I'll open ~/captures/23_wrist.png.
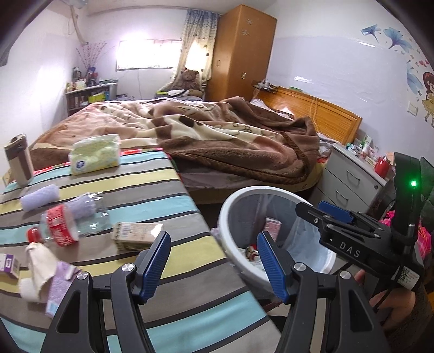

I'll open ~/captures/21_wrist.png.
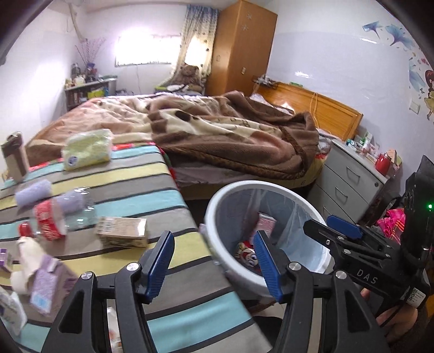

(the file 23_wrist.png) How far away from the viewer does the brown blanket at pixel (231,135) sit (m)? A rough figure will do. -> About 0.74 metres.
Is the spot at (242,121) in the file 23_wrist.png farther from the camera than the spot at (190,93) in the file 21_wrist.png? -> No.
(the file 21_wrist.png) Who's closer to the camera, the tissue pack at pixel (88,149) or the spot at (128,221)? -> The spot at (128,221).
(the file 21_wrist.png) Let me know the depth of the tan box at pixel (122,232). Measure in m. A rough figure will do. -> About 0.18 metres.
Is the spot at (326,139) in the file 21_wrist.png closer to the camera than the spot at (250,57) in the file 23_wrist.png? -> Yes.
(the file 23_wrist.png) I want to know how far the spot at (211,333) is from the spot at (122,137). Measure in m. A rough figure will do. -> About 0.73 metres.
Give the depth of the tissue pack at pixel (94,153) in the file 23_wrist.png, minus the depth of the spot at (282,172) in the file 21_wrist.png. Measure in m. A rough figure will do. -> -0.34 metres.
